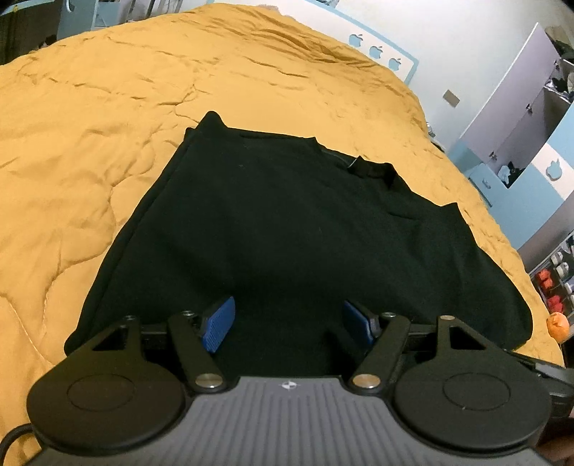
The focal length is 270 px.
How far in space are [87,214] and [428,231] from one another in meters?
0.418

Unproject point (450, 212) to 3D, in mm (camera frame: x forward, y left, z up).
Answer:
(450, -310, 52)

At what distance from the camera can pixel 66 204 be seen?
14.1cm

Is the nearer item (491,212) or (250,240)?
(250,240)

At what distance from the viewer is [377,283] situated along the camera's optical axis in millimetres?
233

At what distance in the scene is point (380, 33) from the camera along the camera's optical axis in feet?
4.671

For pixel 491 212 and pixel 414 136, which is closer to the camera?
pixel 414 136

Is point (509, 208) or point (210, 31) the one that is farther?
point (509, 208)

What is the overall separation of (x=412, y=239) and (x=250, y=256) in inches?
9.64

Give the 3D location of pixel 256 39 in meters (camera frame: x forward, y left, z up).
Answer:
(1.102, 0.171, 1.030)

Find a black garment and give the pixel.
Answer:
(287, 229)

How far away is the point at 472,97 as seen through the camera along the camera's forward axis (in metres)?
1.670

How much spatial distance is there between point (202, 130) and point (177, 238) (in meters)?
0.176

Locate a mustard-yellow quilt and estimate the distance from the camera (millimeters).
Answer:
(107,125), 234 millimeters

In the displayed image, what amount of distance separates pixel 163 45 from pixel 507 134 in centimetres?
228.0

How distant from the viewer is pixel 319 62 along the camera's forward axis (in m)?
1.275

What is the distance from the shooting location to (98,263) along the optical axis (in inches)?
5.25

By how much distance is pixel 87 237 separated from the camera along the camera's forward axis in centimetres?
13.9

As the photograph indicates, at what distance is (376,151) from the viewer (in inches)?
22.58
